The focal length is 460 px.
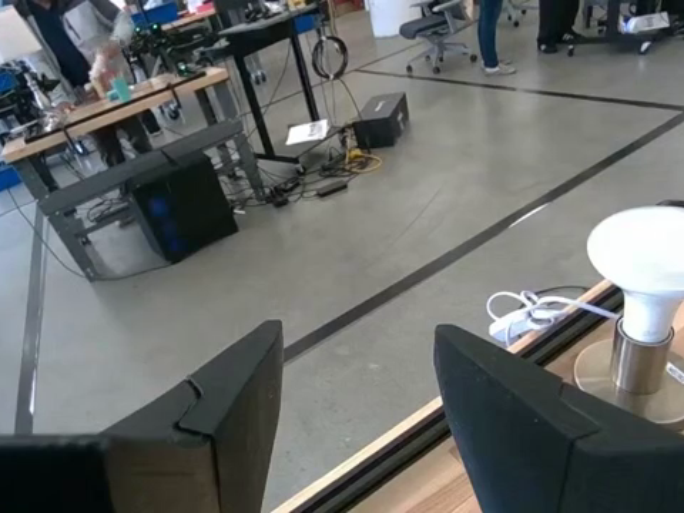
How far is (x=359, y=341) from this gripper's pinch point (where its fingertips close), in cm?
170.1

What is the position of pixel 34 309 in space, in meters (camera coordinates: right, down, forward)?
(-1.753, 0.305, 2.520)

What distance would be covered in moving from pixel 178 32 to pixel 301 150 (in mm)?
1074

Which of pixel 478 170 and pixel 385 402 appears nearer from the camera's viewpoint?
pixel 385 402

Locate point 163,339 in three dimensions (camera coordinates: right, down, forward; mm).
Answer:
(-817, 380, 2056)

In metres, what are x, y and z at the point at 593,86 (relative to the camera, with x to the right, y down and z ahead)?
(1.740, -1.182, 3.284)

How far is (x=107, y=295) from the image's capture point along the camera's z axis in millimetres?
2475

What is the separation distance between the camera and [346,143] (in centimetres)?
334.7

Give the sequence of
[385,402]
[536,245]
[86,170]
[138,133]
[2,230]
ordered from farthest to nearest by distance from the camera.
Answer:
[2,230], [86,170], [138,133], [536,245], [385,402]

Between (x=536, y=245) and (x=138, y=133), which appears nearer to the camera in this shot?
(x=536, y=245)

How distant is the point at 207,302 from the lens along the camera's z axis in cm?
221.2

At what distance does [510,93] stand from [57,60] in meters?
2.995

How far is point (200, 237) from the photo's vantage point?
8.582ft

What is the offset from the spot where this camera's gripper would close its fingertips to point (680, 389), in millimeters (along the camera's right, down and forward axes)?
(285, 94, 296)

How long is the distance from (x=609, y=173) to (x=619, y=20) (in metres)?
2.047

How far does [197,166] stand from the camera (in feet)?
7.995

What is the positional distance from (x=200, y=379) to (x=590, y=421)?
5.8 centimetres

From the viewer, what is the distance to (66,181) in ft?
9.371

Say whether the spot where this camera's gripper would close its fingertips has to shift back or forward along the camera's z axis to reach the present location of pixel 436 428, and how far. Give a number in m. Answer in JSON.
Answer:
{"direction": "forward", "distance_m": 0.321}

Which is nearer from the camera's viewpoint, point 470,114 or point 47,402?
point 47,402

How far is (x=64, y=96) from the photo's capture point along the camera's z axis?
8.040 ft

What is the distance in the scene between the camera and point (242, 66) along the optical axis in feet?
9.561

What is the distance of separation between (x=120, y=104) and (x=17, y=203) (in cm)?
263.9

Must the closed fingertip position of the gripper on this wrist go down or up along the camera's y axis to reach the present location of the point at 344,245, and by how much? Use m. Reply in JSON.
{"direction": "up", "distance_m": 0.074}

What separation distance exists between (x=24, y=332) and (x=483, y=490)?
2.884 meters

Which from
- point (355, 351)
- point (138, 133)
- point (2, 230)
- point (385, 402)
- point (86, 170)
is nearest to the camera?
point (385, 402)

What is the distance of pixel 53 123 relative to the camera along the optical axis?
2.306m
